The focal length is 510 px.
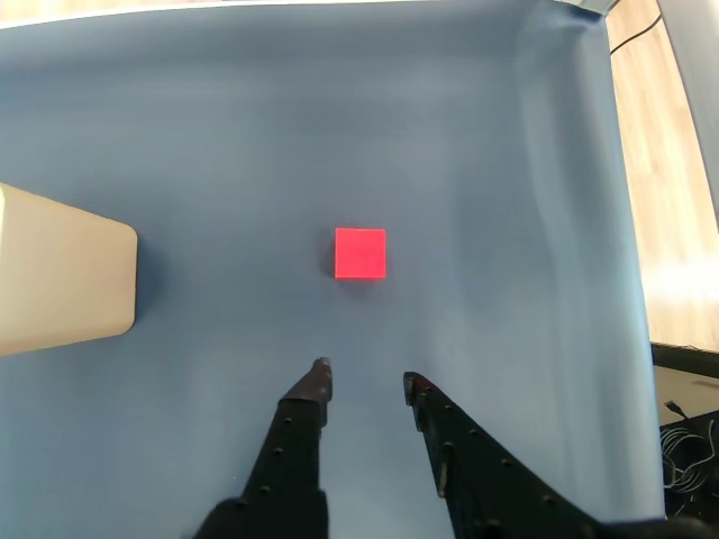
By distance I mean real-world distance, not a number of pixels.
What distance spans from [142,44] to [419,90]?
12.2cm

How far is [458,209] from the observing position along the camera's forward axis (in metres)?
0.202

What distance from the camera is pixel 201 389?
17.9cm

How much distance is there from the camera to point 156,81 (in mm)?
197

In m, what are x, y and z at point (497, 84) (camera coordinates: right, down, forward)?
(0.064, -0.074, 0.207)

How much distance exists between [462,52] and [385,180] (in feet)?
0.222

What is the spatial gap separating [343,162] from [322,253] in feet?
0.125

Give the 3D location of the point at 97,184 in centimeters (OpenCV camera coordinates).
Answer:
(-10.3, -2.9, 18.8)

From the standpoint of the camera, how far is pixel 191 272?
0.614 ft

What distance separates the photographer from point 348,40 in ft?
0.655

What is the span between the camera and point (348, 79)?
0.204 m

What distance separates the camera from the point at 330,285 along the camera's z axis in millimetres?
192

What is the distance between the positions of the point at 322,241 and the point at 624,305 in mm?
128

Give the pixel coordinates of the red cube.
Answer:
[360,253]

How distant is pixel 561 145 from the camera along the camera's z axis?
0.664 ft
